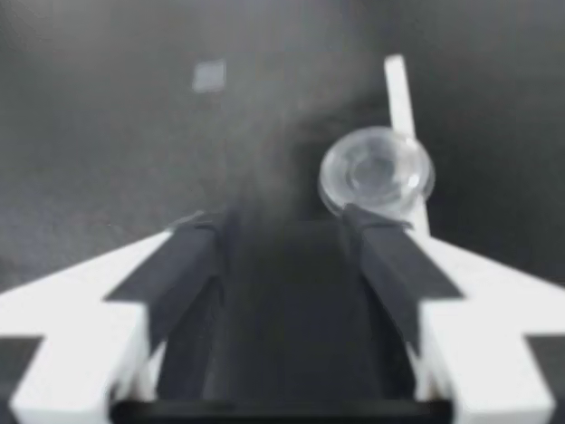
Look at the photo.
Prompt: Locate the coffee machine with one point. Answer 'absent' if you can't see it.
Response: absent

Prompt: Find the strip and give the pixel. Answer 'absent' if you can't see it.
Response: (400, 93)

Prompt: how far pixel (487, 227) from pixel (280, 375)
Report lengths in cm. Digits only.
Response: 11

